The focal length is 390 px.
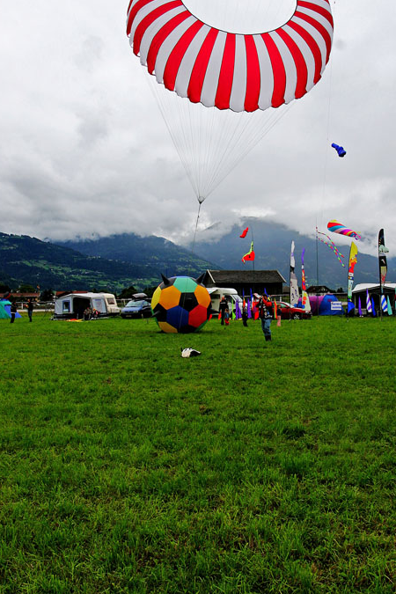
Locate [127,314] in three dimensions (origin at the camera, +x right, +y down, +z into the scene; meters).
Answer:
(-6.15, 1.59, 34.14)

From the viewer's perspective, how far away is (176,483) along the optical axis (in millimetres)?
3317

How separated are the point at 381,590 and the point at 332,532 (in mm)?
519

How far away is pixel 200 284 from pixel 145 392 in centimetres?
960

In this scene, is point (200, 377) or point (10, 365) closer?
point (200, 377)

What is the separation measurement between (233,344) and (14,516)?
33.7ft

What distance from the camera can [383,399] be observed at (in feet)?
19.2

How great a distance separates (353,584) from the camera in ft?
7.15

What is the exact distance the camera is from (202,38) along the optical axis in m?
10.2

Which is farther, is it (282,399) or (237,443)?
(282,399)

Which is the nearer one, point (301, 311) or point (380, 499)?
point (380, 499)

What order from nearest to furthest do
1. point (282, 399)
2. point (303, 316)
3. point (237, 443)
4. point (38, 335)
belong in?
point (237, 443), point (282, 399), point (38, 335), point (303, 316)

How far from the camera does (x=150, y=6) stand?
32.5ft

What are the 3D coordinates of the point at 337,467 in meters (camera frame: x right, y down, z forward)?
(1.31, 1.61, 3.59)

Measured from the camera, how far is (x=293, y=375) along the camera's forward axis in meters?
7.83

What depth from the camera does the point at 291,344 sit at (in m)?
12.6

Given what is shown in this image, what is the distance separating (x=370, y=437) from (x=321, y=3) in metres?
10.4

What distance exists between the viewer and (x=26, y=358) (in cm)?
1057

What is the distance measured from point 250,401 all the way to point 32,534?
368cm

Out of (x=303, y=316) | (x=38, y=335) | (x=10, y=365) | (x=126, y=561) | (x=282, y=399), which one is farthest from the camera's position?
(x=303, y=316)

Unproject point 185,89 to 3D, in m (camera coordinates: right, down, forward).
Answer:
(-0.33, -5.46, 10.39)

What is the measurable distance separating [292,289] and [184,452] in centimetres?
2953

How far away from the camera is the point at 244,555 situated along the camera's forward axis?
2.42 metres
